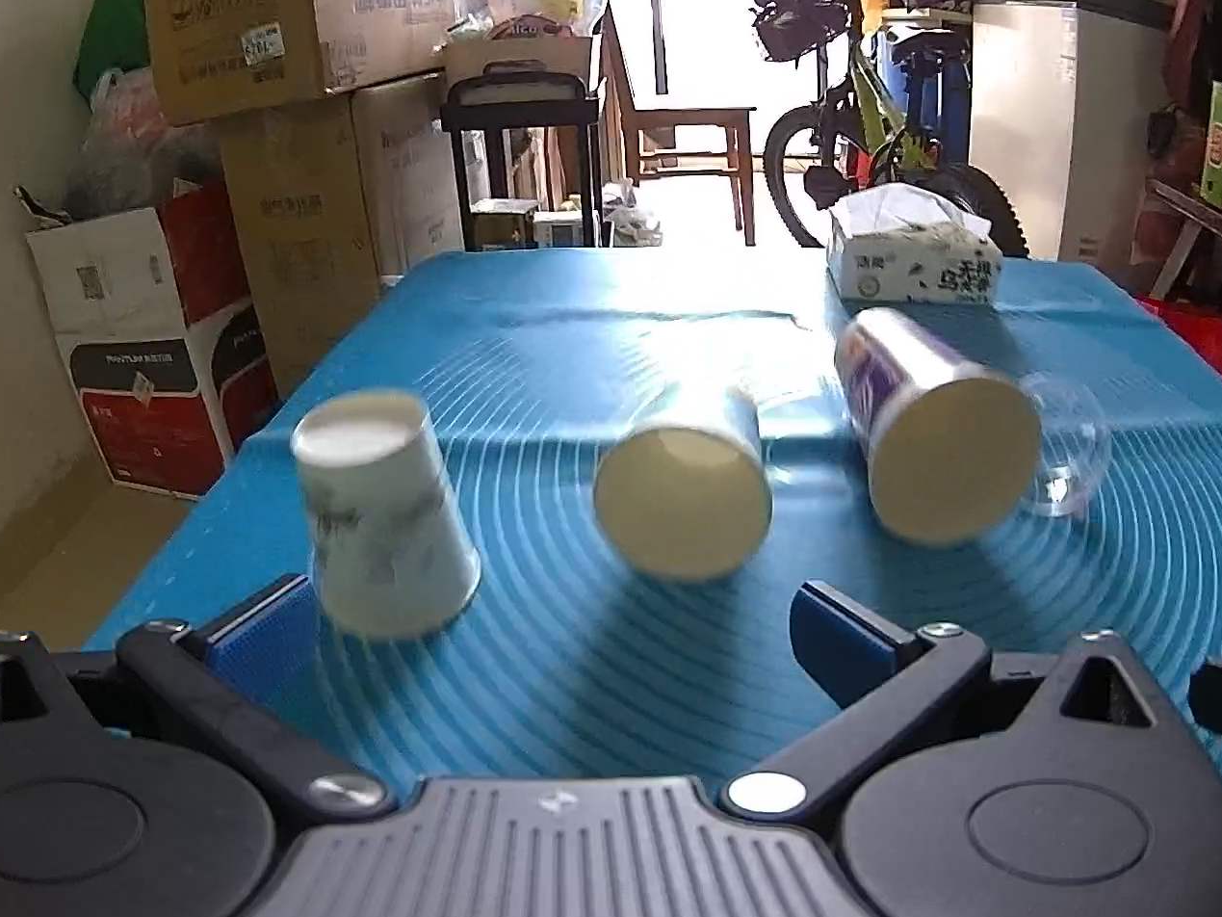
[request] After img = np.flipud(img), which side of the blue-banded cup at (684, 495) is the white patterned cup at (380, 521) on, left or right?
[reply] left
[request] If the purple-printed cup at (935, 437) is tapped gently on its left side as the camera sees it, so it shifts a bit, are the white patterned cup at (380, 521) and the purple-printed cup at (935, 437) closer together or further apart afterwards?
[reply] further apart
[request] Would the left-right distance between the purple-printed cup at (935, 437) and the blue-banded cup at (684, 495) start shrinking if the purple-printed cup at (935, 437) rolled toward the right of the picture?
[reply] no
